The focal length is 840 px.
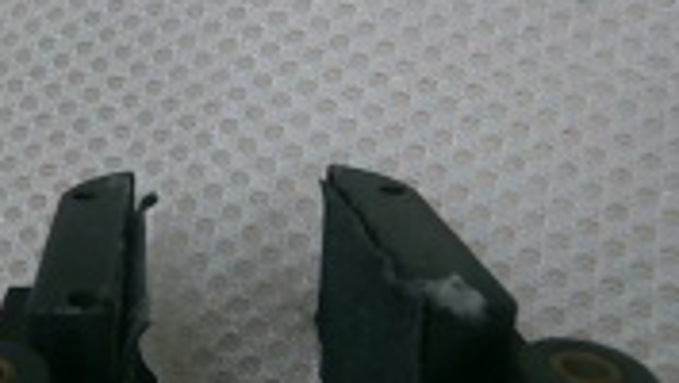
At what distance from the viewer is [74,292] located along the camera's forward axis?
74mm

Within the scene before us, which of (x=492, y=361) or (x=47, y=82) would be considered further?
(x=47, y=82)

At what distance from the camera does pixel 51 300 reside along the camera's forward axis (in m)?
0.07

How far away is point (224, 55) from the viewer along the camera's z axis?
0.14 meters

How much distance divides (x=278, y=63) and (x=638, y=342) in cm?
6.7

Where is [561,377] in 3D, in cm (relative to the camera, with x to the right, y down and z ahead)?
(1.8, 1.5, 7.4)

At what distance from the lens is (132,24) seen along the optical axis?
139mm

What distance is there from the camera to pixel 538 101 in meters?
0.14

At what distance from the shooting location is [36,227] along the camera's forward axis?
12.7cm

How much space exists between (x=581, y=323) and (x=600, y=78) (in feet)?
0.13

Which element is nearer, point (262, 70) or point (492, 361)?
point (492, 361)

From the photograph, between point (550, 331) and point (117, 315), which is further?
point (550, 331)

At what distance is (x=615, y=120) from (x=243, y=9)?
0.06m

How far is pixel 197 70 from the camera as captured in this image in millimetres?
137

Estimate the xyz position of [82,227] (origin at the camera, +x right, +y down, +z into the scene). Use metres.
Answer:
(-0.027, 0.004, 0.085)

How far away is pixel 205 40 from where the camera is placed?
13.9 cm

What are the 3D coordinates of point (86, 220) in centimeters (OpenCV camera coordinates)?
(-2.7, 0.3, 8.6)

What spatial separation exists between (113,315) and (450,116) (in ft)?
0.25

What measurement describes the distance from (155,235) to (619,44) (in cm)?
7.9

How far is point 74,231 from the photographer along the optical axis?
84 millimetres

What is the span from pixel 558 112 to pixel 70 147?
0.252ft
